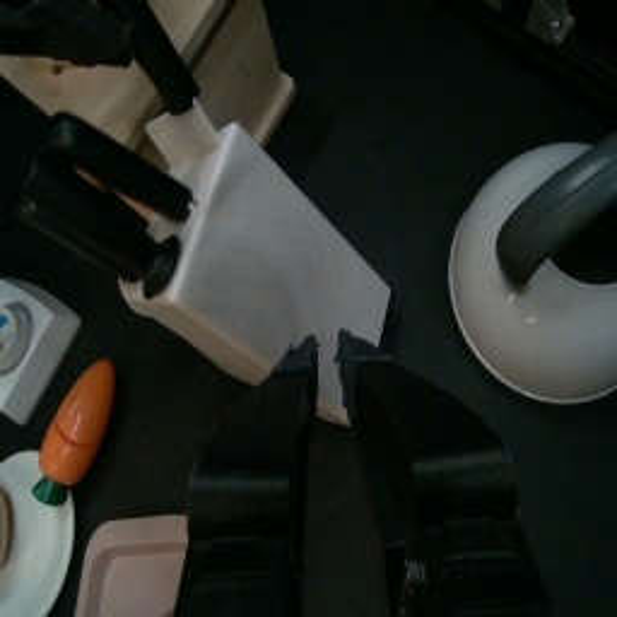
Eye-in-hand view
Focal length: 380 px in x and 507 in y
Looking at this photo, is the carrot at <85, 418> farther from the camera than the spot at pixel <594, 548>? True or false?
true
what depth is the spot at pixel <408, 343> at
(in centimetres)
about 26.8 centimetres
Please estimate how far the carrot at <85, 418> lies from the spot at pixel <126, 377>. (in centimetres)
about 4.3 centimetres
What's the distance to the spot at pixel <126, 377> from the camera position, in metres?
about 0.320 metres
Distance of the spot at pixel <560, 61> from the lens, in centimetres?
about 29.1 centimetres
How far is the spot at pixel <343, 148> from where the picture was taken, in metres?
about 0.324 metres
